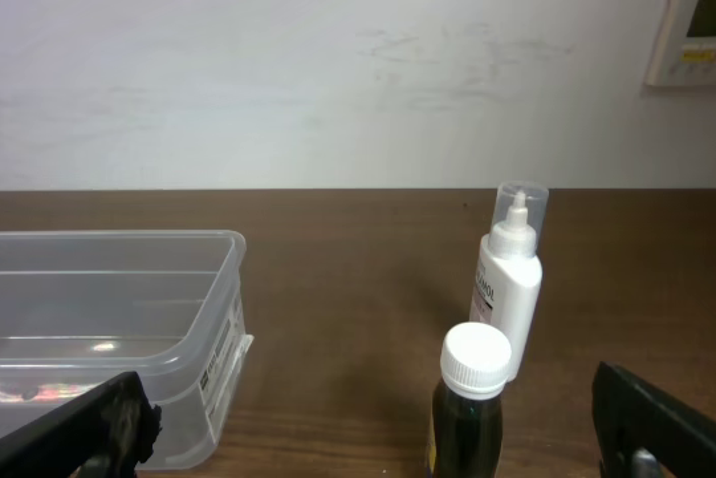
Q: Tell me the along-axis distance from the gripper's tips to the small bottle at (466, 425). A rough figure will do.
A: 69 mm
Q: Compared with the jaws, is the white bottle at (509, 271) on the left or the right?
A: right
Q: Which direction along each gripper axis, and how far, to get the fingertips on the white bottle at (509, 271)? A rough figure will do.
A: right: 97 mm; down: 59 mm; forward: 163 mm
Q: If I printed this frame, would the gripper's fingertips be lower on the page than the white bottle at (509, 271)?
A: yes
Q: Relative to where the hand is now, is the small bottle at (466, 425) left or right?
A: right
